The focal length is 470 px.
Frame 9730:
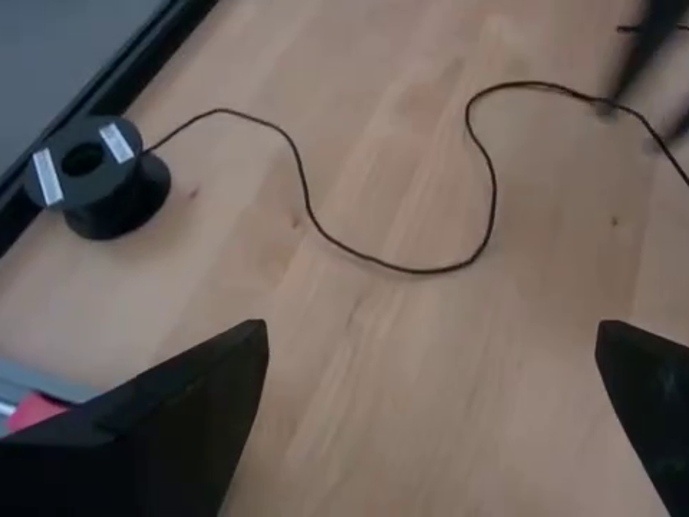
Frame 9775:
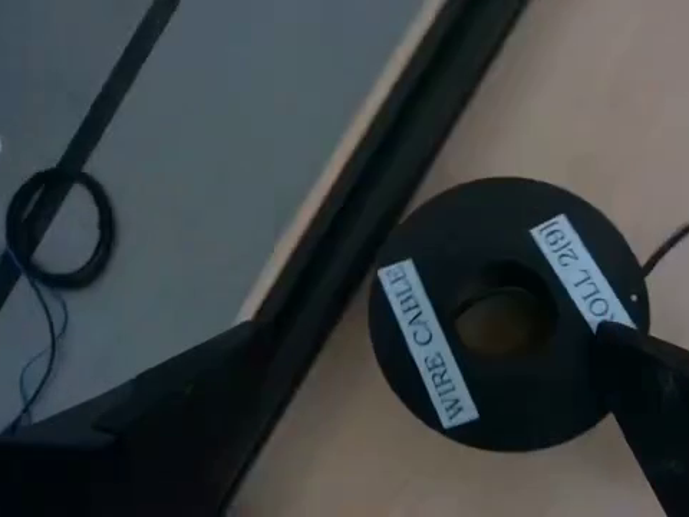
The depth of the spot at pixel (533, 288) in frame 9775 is 11.5 cm.
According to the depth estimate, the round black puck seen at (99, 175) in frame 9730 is 27.1 cm from the camera.
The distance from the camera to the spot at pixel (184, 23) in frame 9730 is 37.2 cm.
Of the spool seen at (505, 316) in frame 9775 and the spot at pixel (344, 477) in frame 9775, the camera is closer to the spool seen at (505, 316) in frame 9775.
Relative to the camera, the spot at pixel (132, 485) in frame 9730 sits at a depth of 6.3 cm.
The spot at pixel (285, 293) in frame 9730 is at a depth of 25.2 cm.
